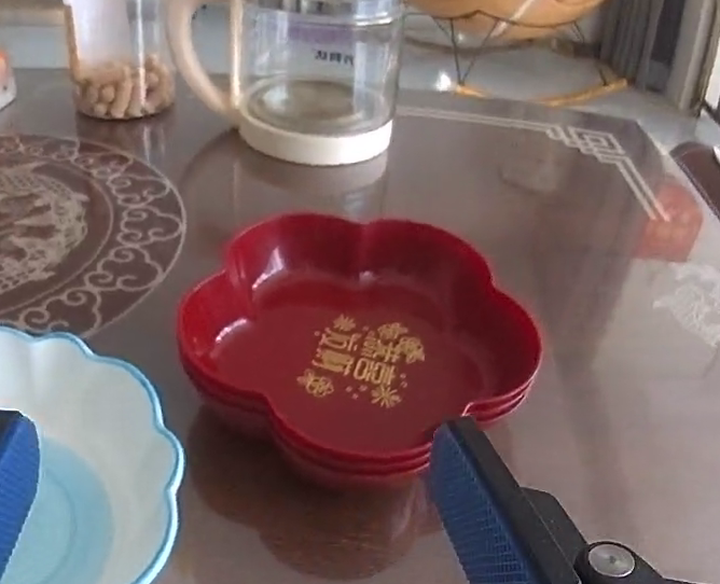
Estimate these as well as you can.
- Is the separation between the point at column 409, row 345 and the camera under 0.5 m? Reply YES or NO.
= YES.
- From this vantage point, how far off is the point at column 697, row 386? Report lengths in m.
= 0.393
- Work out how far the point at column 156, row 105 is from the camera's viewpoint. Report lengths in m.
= 0.614
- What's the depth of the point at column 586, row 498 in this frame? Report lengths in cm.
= 32.1
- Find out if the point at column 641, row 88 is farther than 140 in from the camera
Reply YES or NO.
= NO.
